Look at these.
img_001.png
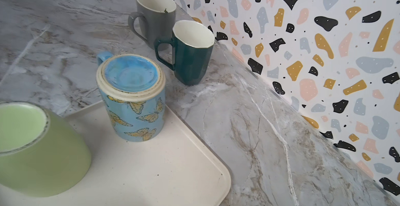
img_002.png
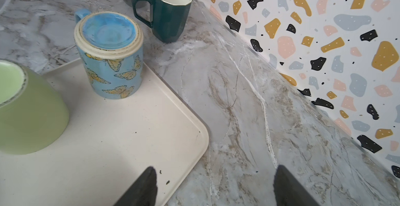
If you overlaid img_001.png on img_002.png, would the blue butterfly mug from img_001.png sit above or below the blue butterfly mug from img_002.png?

below

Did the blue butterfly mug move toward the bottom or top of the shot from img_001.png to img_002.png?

top

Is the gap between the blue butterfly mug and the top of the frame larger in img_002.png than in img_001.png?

no

